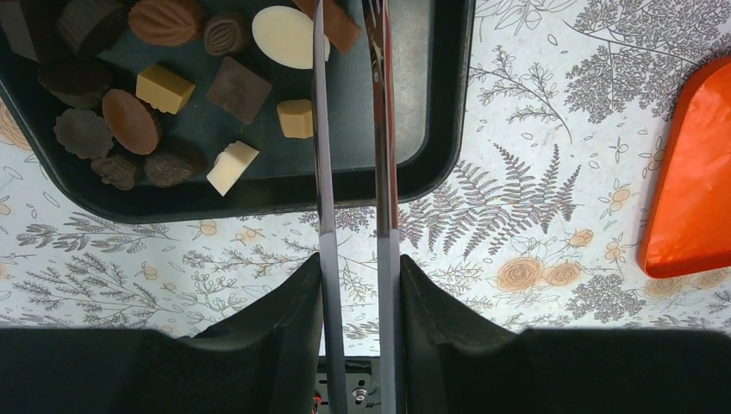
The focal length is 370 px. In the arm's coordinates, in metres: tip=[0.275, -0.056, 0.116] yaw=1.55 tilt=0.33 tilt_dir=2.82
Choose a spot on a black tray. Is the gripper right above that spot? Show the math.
Black tray: at (433, 21)
Going straight down, the gripper lands at: (347, 150)
Offset right in the image ≈ 0.048 m
Offset up in the image ≈ 0.075 m
Image right, in the arm's axes = (cos(yaw), sin(yaw)) = (cos(1.55), sin(1.55)) = (0.021, 1.000)
Image up, in the arm's axes = (-sin(yaw), cos(yaw)) = (-1.000, 0.021)
Move = offset right * image right + offset up * image up = 0.048 * (0.021, 1.000) + 0.075 * (-1.000, 0.021) = (-0.074, 0.050) m
Goal = tip + move = (0.275, -0.056) + (-0.074, 0.050) = (0.201, -0.006) m
Length of the move = sqrt((-0.074)^2 + 0.050^2) = 0.089 m
Lined up (within 0.02 m)? 0.089 >= 0.02, so no
